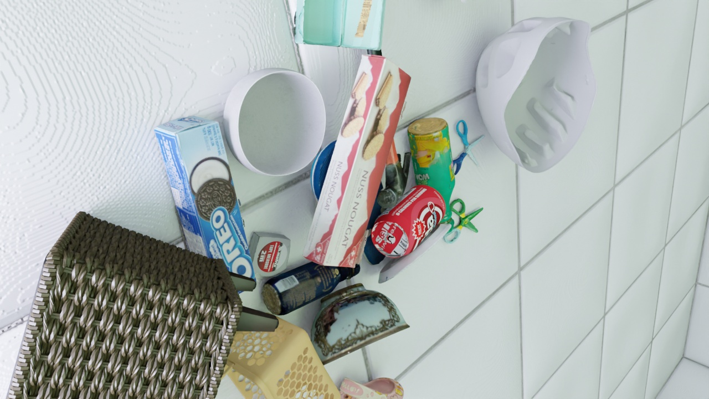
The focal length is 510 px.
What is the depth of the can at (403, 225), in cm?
81.5
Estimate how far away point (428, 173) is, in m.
0.852
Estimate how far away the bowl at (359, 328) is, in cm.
80.1
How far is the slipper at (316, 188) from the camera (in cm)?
77.8
